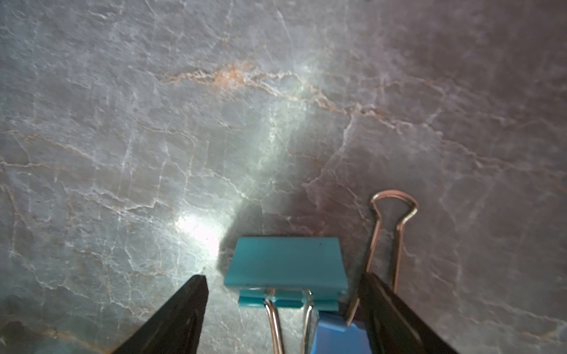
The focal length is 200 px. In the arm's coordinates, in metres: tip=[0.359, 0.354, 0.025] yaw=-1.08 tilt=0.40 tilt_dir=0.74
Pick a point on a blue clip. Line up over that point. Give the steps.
Blue clip: pixel (332, 336)
Spot straight below the gripper: (281, 287)
Error right in the picture ~ 0.027 m
Error up in the picture ~ -0.027 m
Picture right, in the arm's axes = (cos(yaw), sin(yaw)) = (cos(-1.08), sin(-1.08)) = (0.471, -0.882)
Picture up, in the arm's axes = (-sin(yaw), cos(yaw)) = (0.882, 0.471)
Move = error right * picture right + error up * picture up = 0.027 * (0.471, -0.882) + (-0.027) * (0.882, 0.471) = (-0.011, -0.037) m
Goal = tip + move = (0.359, 0.354) + (-0.011, -0.037) = (0.348, 0.317) m
Length of the move = sqrt((-0.011)**2 + (-0.037)**2) = 0.039 m
Lined up already (within 0.02 m)? 0.039 >= 0.02, so no
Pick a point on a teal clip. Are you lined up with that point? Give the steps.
Teal clip: pixel (285, 264)
Spot straight below the gripper: (281, 287)
Error right in the picture ~ 0.002 m
Error up in the picture ~ 0.014 m
Picture right, in the arm's axes = (cos(yaw), sin(yaw)) = (cos(-1.08), sin(-1.08)) = (0.471, -0.882)
Picture up, in the arm's axes = (-sin(yaw), cos(yaw)) = (0.882, 0.471)
Move = error right * picture right + error up * picture up = 0.002 * (0.471, -0.882) + 0.014 * (0.882, 0.471) = (0.013, 0.005) m
Goal = tip + move = (0.359, 0.354) + (0.013, 0.005) = (0.372, 0.359) m
Length of the move = sqrt(0.013**2 + 0.005**2) = 0.014 m
Lined up (within 0.02 m)? 0.014 < 0.02, so yes
